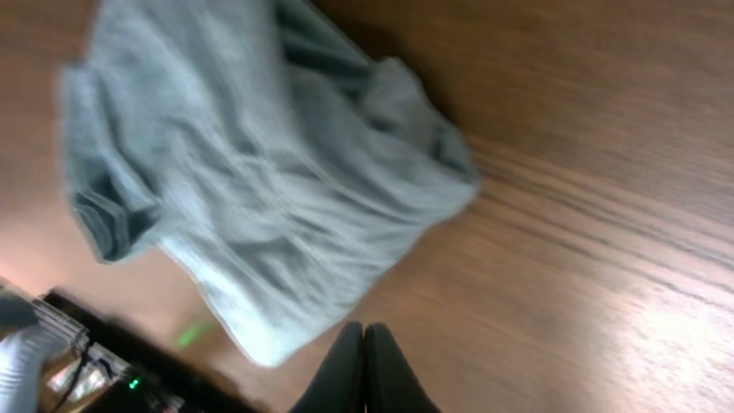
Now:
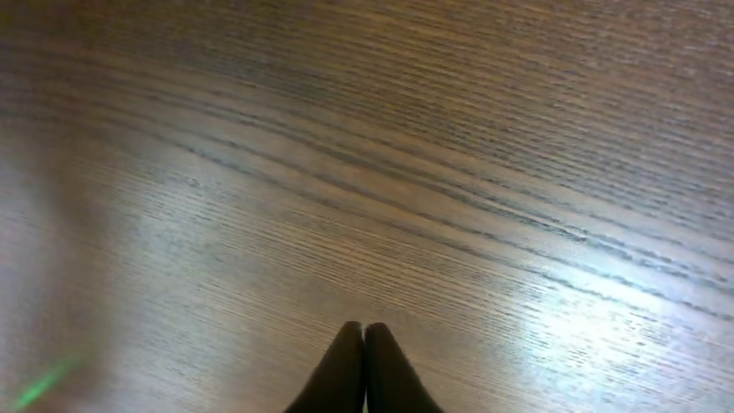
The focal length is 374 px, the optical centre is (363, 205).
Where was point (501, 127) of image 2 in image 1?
[623, 159]
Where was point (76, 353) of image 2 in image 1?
hidden
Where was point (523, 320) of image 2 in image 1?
[626, 315]
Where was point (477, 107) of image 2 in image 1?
[603, 143]
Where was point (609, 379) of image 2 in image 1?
[705, 374]
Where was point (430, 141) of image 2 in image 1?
[560, 167]
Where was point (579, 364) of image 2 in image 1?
[677, 358]
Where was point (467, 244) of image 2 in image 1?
[582, 249]
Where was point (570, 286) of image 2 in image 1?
[674, 290]
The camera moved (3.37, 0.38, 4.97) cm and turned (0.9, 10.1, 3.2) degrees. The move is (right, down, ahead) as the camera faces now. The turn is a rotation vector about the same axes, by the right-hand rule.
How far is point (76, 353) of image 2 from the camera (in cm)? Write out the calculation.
In image 1: hidden, so can't triangulate
Estimated depth: about 25.0 cm
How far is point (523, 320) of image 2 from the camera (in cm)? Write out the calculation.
In image 1: (626, 315)
Lens distortion: small
With the camera's turn undone = (626, 315) rotated by (-0.9, -10.1, -3.2) degrees = (543, 298)
Shift in y = 298 - 320 = -22 px
Pixels from centre = 298 - 205 = 93 px
Depth = (focal length * move down - pixels from centre * move ahead) / shift = (374 * 0.38 - 93 * 4.97) / (-22) = (142.12 - 462.21) / (-22) = -320.09 / (-22) = 14.5 cm
